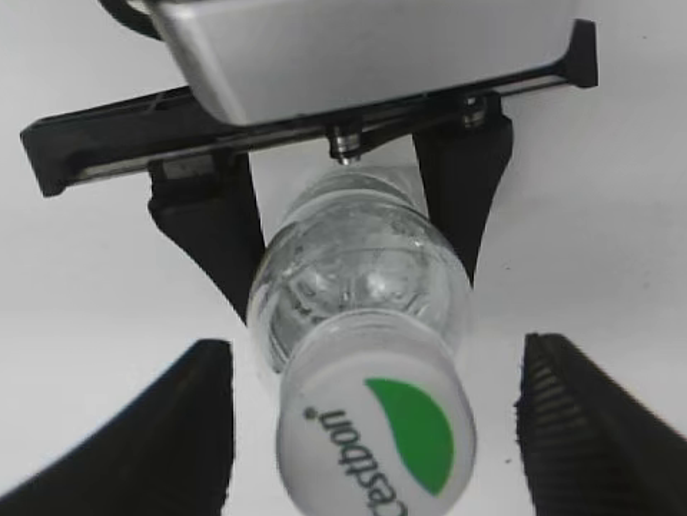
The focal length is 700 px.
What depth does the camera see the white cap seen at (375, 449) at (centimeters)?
roughly 10.5 centimeters
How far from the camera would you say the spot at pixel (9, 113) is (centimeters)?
roughly 27.6 centimeters
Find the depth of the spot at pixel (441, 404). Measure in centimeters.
roughly 10.5 centimeters
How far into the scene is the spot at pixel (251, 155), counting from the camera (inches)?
roughly 10.9 inches
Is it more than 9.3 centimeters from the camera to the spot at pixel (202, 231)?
yes
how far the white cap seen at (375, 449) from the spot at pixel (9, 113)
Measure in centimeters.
roughly 23.1 centimeters
